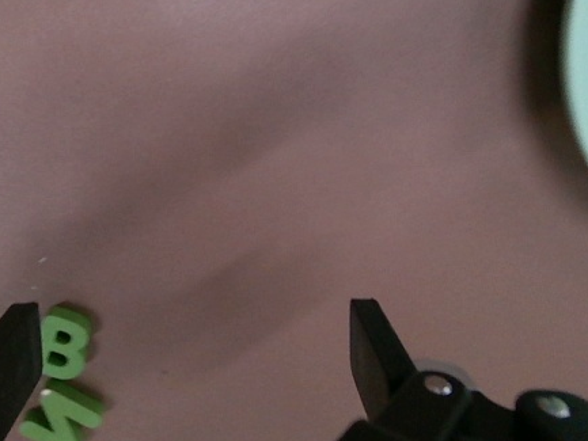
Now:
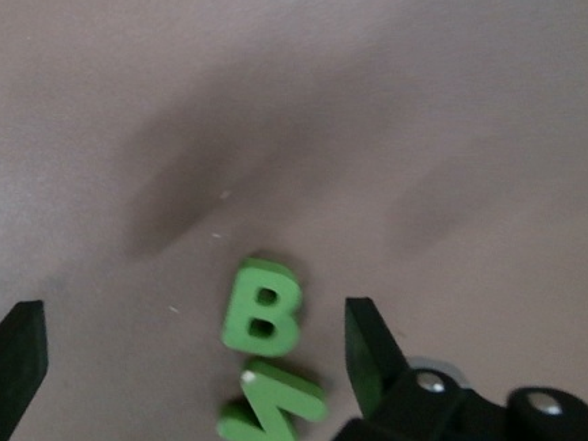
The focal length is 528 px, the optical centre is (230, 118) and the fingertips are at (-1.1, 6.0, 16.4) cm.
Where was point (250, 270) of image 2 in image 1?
[53, 318]
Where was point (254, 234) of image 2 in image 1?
[62, 289]
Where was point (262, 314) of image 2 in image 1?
[59, 349]
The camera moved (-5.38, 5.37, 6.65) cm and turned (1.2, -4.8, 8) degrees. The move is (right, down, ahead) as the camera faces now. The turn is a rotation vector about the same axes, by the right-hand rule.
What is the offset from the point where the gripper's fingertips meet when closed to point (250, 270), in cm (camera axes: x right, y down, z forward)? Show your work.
Match in image 1: (53, 318)
Lens distortion: small
With the camera's turn undone = (53, 318) rotated by (-1.2, 4.8, -8) degrees = (129, 346)
Shift in x = 129 − 250 = -121 px
Pixels from centre = 129 − 230 = -101 px
Depth = (focal length × move right − pixels from centre × move ahead) / shift = (528 × (-5.38) − (-101) × 6.65) / (-121) = (-2840.64 − (-671.65)) / (-121) = -2168.99 / (-121) = 17.9 cm
Right of the camera = (x − centre x) × depth / focal length = (250 − 230) × 17.9 / 528 = 0.7 cm
Down from the camera = (y − centre y) × depth / focal length = (270 − 118) × 17.9 / 528 = 5.2 cm
Offset = (right, down, depth) − fingertips = (0.7, 5.2, 17.9) − (-1.1, 6.0, 16.4) = (1.8, -0.8, 1.5) cm
Between the fingers? no
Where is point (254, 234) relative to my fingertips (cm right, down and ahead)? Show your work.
Match in image 1: (62, 289)
Lens distortion: small
With the camera's turn undone = (62, 289) rotated by (-1.2, 4.8, -8) degrees = (134, 316)
Shift in x = 134 − 254 = -120 px
Pixels from centre = 134 − 230 = -96 px
Depth = (focal length × move right − pixels from centre × move ahead) / shift = (528 × (-5.38) − (-96) × 6.65) / (-120) = (-2840.64 − (-638.4)) / (-120) = -2202.24 / (-120) = 18.4 cm
Right of the camera = (x − centre x) × depth / focal length = (254 − 230) × 18.4 / 528 = 0.8 cm
Down from the camera = (y − centre y) × depth / focal length = (234 − 118) × 18.4 / 528 = 4.0 cm
Offset = (right, down, depth) − fingertips = (0.8, 4.0, 18.4) − (-1.1, 6.0, 16.4) = (1.9, -2.0, 2.0) cm
Between the fingers? no
